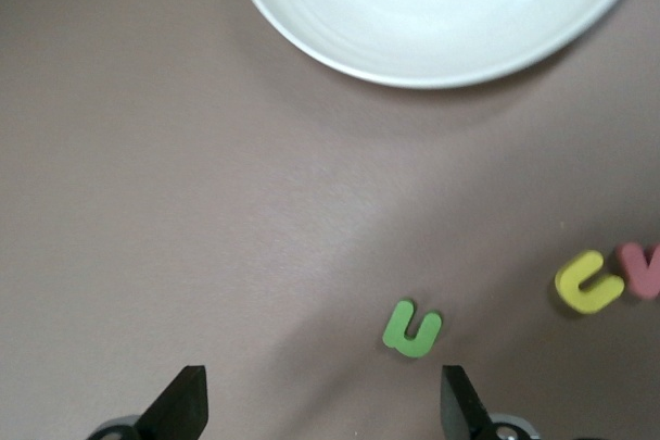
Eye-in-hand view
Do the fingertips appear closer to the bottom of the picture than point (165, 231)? Yes
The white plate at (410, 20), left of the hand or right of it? Right
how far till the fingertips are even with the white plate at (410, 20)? 5.1 cm
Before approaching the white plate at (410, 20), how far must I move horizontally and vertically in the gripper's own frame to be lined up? Right: 3.9 cm / up: 15.3 cm
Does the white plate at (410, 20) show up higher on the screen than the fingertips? Yes
